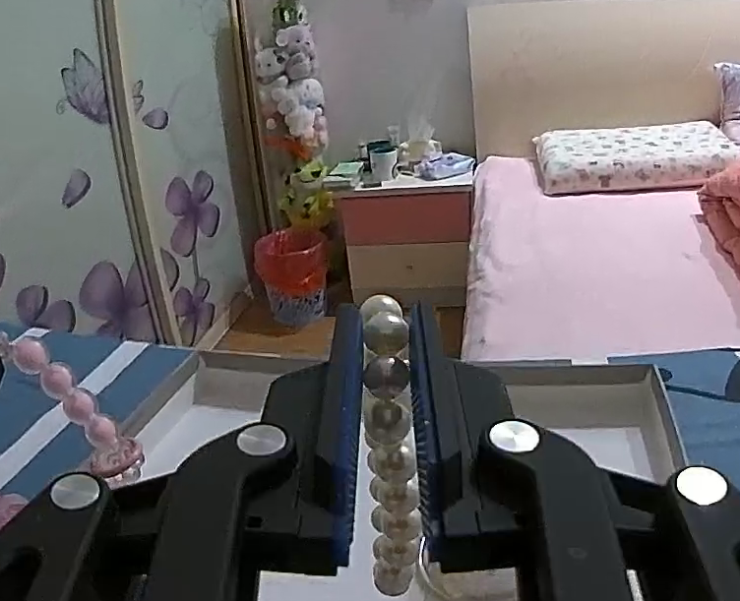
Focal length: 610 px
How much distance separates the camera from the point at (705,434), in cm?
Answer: ~34.1 cm
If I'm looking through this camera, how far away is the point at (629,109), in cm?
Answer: ~196.3 cm
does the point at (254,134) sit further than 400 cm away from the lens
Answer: No
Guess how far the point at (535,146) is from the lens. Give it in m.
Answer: ~2.000 m
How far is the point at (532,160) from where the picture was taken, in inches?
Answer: ~81.1 in
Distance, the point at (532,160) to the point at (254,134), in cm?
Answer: ~108.8 cm
